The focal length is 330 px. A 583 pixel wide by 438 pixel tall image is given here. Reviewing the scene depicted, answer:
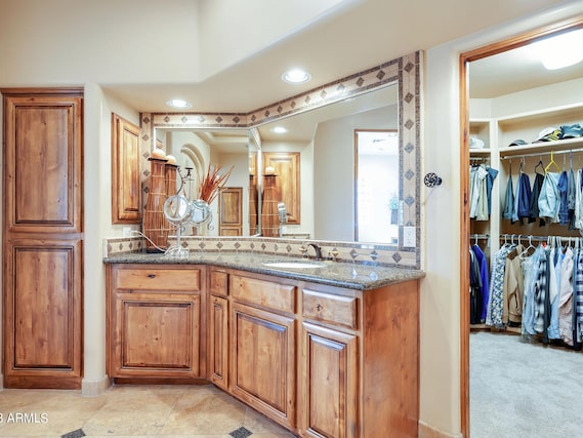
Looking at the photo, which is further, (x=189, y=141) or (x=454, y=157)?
(x=189, y=141)

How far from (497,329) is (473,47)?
9.62ft

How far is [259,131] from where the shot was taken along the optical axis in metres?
2.78

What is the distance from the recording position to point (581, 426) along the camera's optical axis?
1813 millimetres

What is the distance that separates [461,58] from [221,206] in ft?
6.70

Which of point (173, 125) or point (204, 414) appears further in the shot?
point (173, 125)

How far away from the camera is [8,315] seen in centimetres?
237

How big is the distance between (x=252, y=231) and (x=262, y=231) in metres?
0.11

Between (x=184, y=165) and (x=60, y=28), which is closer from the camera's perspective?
(x=60, y=28)

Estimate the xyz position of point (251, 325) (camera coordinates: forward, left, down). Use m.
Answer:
(1.94, 0.23, 0.62)

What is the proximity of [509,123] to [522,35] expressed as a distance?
2269 mm

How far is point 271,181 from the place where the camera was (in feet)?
8.99

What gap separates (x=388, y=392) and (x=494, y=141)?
2907 mm

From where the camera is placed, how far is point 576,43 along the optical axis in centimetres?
234

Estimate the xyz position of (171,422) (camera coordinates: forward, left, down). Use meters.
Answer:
(1.96, 0.70, 1.19)

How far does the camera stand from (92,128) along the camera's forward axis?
7.63 feet

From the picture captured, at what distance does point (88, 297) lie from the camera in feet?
7.65

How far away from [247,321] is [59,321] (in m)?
1.42

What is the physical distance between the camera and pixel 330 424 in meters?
1.51

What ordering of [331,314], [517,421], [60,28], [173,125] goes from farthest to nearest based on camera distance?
[173,125] → [60,28] → [517,421] → [331,314]

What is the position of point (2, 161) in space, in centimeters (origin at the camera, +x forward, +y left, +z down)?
(236, 200, -40)

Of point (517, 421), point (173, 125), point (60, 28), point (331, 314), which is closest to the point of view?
point (331, 314)

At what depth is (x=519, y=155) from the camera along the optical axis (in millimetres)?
3284
